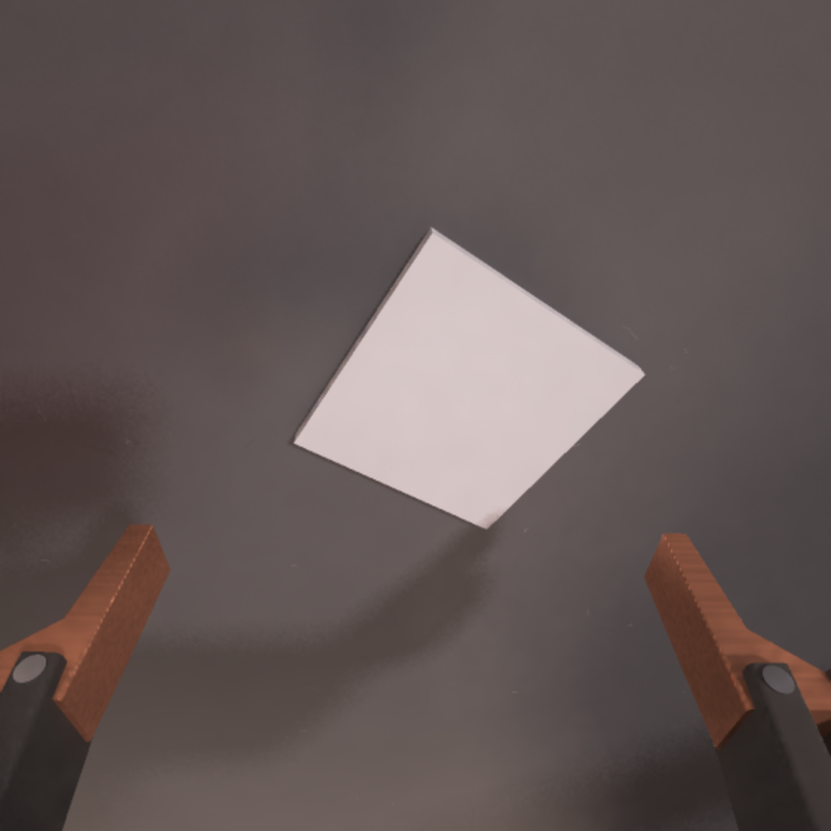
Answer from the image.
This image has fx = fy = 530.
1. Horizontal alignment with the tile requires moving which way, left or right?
right
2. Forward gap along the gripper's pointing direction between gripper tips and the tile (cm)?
4.0 centimetres
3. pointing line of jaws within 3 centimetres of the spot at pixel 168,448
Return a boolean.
false
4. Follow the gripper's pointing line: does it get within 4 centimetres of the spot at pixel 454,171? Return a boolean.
false
